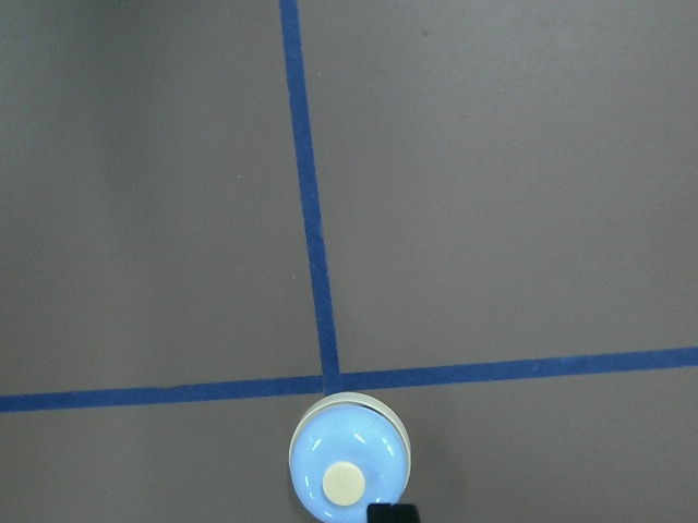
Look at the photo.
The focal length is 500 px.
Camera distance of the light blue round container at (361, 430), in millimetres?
248
